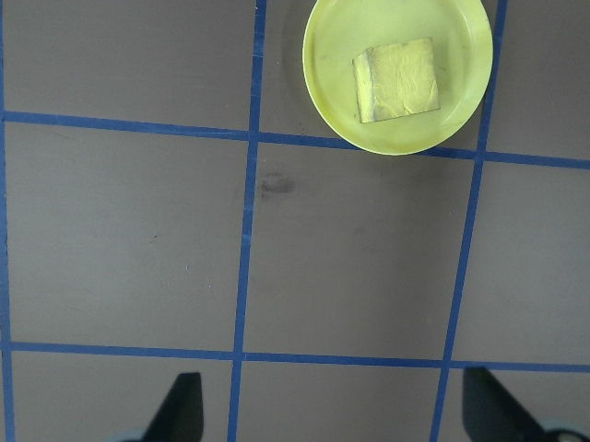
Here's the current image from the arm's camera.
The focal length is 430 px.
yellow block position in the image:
(x=396, y=80)
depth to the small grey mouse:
No small grey mouse in view.
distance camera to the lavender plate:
Not in the image.
